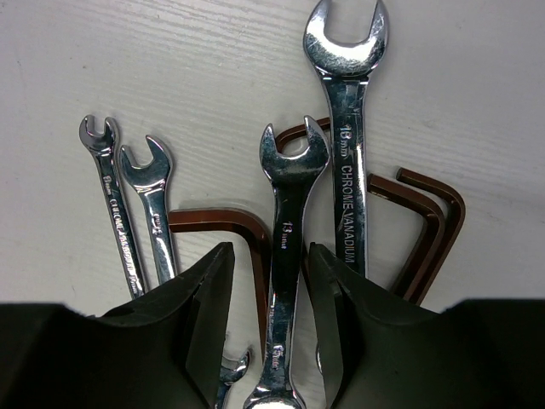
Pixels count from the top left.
The spot at column 383, row 256 has a depth from the camera of 15.5 cm.
The spot at column 529, row 86 has a depth from the camera of 13.2 cm.
Along the camera's viewing axis, the spot at column 312, row 65 is 13.5 cm out.
Judging by eye, the spot at column 407, row 216 is 14.9 cm from the camera.
Comparing how far the spot at column 29, row 194 and the spot at column 371, row 137 are from the camera, the farther is the spot at column 29, row 194.
The distance from the camera to the spot at column 237, row 330 comes out to 17.3 cm.
